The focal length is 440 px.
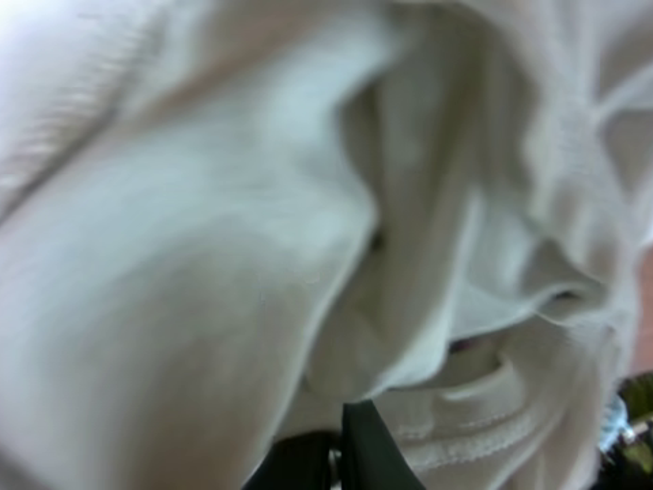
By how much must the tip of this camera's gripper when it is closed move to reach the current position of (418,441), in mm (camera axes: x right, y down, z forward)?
(23, 19, 23)

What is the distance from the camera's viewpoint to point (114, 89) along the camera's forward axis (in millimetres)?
98

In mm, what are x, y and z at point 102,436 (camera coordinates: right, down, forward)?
(-73, 62, 145)

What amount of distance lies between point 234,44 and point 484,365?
0.106m

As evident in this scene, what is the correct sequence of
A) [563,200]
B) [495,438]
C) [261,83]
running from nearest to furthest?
[563,200] → [261,83] → [495,438]

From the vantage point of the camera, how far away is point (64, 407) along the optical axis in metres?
0.144

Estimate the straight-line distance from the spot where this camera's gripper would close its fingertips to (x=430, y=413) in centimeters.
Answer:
3.9

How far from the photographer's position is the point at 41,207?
0.374 ft

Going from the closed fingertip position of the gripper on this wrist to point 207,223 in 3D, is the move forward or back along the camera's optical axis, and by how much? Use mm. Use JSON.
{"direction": "forward", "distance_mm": 27}

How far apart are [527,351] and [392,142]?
2.90 inches

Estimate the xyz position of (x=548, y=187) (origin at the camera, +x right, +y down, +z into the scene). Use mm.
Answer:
(41, -11, 79)

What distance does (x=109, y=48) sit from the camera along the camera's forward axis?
0.300 feet

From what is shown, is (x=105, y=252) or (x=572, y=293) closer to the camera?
(x=572, y=293)

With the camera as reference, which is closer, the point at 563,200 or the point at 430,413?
the point at 563,200

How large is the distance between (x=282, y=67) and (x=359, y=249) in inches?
1.85

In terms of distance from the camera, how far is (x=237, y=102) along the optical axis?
4.15 inches

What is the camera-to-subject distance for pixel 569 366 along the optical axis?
12.6cm

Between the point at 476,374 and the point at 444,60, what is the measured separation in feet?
0.277

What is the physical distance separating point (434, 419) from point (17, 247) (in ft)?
0.403

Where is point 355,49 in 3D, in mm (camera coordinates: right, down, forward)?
(7, -43, 97)

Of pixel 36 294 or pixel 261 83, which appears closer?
pixel 261 83

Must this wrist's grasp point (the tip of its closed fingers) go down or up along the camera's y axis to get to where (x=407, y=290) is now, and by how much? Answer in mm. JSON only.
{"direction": "up", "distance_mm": 24}

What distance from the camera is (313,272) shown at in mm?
117

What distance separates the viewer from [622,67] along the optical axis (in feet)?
0.285

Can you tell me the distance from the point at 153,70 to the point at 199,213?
38 mm

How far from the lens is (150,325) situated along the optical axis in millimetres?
133

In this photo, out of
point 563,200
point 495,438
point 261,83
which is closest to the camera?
point 563,200
